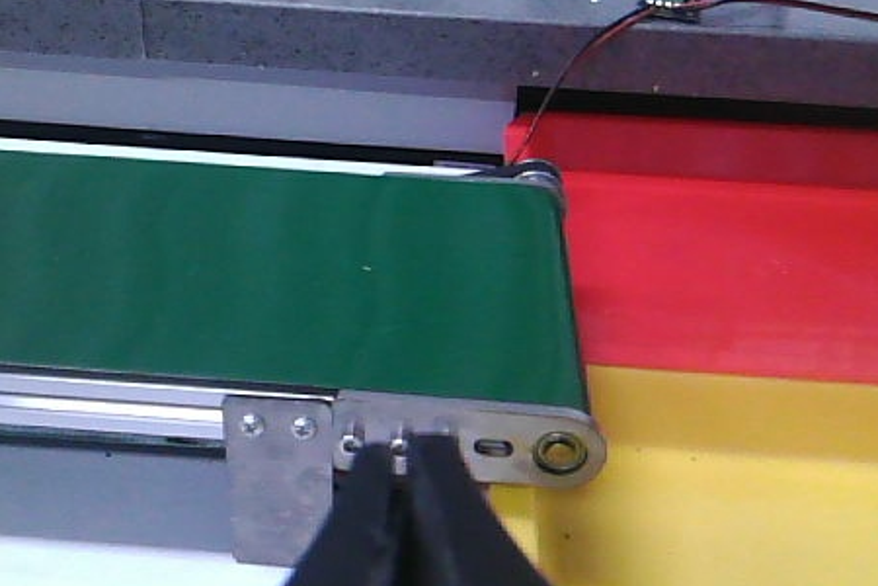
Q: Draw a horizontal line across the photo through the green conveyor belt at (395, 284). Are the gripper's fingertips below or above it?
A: below
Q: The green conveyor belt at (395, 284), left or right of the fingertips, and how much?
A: 5 millimetres to the left
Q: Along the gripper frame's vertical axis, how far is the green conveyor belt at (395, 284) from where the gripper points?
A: 60 millimetres down
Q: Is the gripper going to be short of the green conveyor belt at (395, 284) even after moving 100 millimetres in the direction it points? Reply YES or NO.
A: YES
